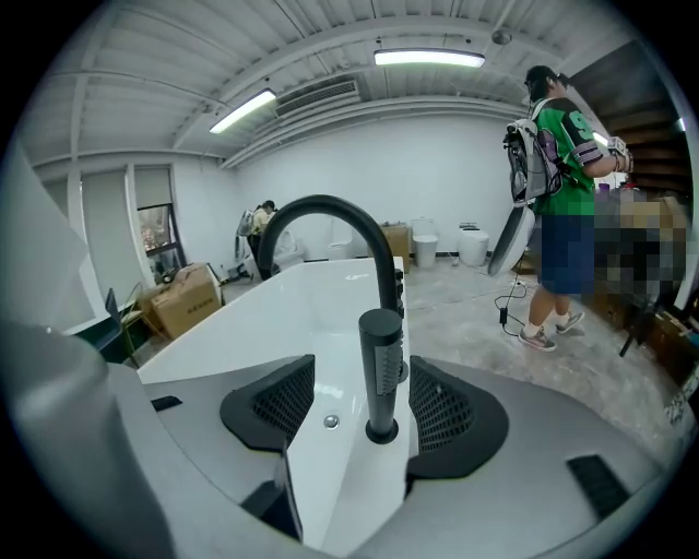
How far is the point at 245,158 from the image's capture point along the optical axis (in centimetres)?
263.4

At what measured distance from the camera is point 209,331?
507 millimetres

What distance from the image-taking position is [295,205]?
18.7 cm

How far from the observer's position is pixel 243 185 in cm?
314.8

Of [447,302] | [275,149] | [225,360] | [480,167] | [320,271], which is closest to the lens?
[225,360]

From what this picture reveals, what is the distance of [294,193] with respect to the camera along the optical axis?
2.999 meters

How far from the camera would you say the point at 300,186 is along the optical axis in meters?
2.917

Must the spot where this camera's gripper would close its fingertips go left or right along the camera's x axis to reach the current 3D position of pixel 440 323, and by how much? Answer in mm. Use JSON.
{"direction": "right", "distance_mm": 676}

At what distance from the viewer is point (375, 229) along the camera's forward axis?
0.185m

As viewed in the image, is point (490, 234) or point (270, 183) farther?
point (270, 183)

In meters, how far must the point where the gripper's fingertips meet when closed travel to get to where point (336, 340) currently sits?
0.989

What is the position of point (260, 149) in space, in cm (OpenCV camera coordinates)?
(-184.7, -243.9, 239.6)

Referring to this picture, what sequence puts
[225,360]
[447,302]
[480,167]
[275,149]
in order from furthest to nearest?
[275,149] > [480,167] > [447,302] > [225,360]

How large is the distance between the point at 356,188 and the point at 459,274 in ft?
7.212

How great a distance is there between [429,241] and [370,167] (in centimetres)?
163.9

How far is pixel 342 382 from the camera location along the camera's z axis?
728mm

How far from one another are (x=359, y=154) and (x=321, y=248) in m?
1.916

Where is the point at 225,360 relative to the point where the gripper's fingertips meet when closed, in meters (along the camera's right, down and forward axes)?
(-0.548, 0.299, 0.432)

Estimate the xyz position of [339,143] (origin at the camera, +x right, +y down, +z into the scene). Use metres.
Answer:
(-0.333, -2.405, 2.481)

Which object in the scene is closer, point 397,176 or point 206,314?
point 206,314

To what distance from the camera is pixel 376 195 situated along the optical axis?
270.9 cm

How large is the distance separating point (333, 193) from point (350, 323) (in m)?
2.610

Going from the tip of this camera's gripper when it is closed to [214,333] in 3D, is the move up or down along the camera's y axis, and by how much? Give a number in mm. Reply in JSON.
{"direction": "down", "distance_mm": 177}

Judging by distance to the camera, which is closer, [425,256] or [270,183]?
[425,256]

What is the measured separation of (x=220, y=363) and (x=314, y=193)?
10.221 ft

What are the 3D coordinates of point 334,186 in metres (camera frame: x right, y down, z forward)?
(-0.421, -1.676, 2.795)

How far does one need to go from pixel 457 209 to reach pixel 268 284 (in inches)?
117.90
